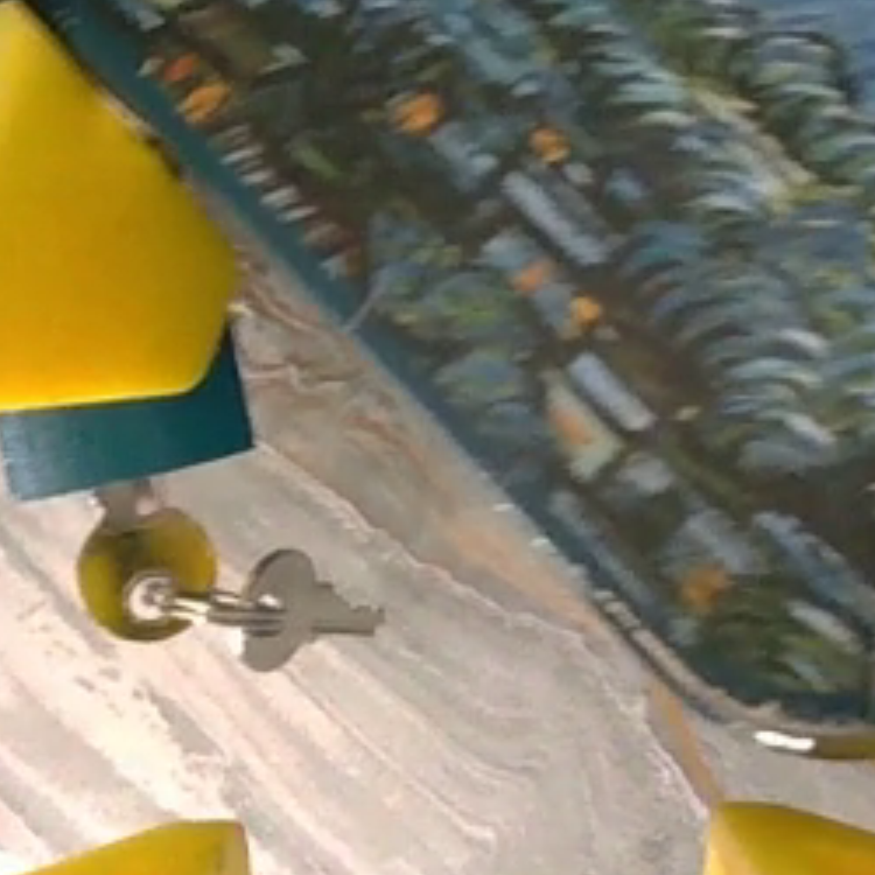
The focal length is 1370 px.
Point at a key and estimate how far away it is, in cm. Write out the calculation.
Location: (285, 589)
Endpoints: (279, 550), (312, 639)
Size in pixels = sqrt((312 - 279)^2 + (639 - 550)^2) = 95 px
Physical size ≈ 1.3 cm
Distance = focal length * physical size / size in pixels = 1370 * 1.3 / 95 = 18.7 cm
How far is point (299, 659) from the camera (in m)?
0.182
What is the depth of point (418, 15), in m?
0.107
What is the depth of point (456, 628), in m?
0.177
